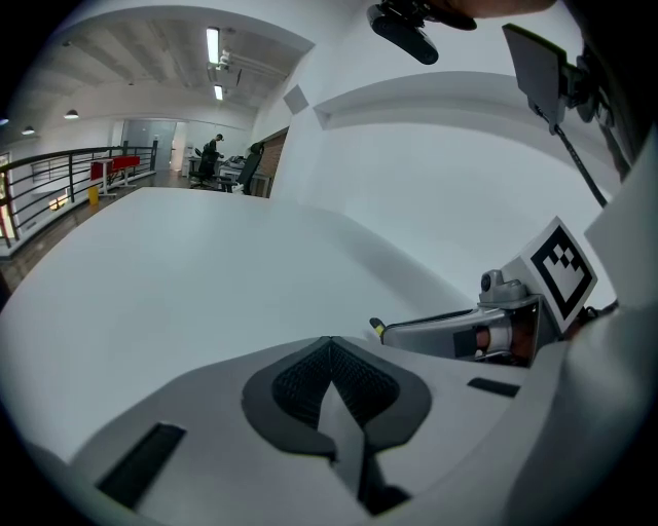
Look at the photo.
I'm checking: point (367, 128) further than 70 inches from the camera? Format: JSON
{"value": false}
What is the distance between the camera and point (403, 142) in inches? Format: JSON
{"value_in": 22.0}
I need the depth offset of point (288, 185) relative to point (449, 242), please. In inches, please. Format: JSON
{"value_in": 33.4}
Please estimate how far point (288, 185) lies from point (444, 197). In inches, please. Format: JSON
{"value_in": 49.7}
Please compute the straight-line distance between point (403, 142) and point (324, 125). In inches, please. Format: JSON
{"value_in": 30.3}
